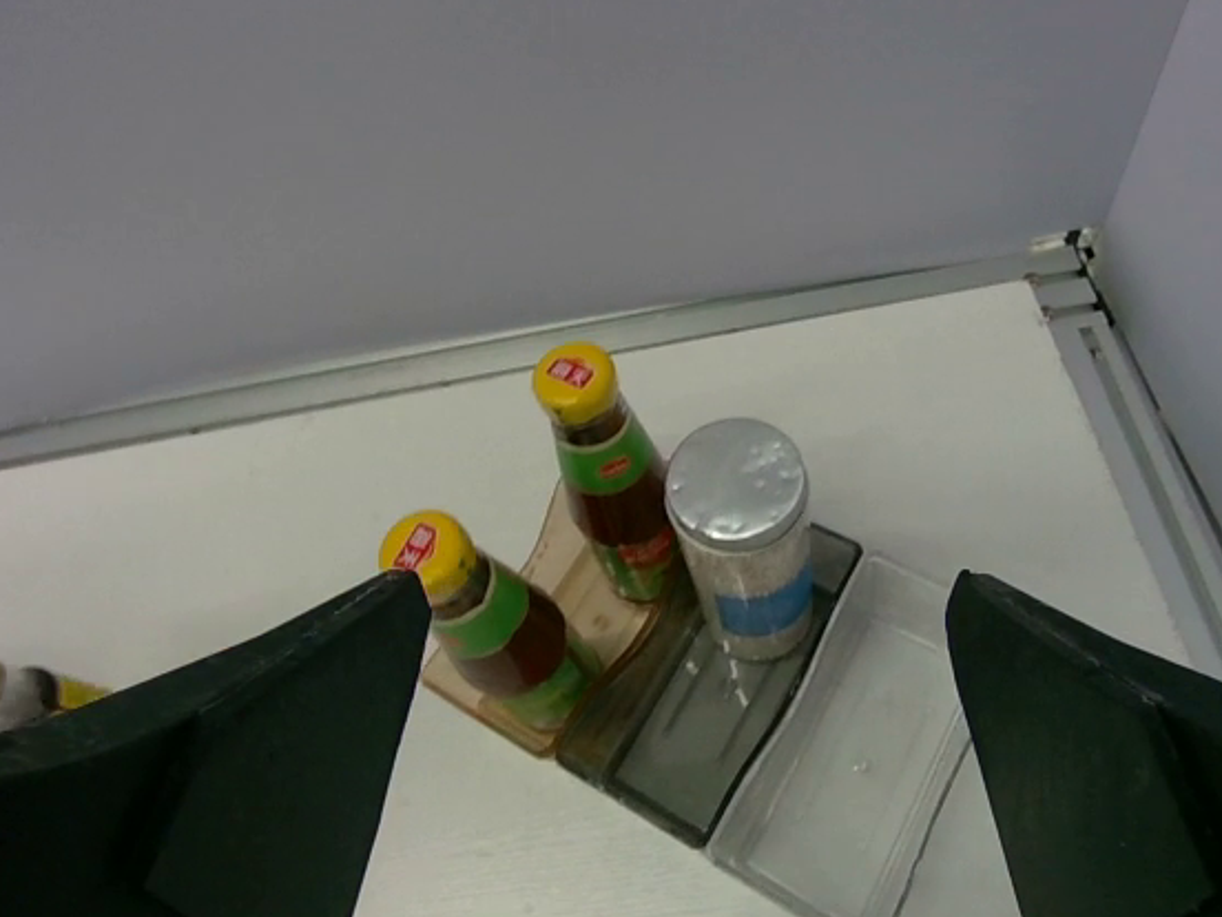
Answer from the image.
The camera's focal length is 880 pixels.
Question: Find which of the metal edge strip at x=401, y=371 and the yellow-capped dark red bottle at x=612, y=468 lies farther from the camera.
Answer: The metal edge strip, it's more distant.

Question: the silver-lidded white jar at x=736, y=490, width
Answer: 5.4 cm

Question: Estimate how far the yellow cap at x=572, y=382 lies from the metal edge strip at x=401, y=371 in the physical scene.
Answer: roughly 31.6 cm

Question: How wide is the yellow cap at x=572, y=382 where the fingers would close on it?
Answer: I'd estimate 3.0 cm.

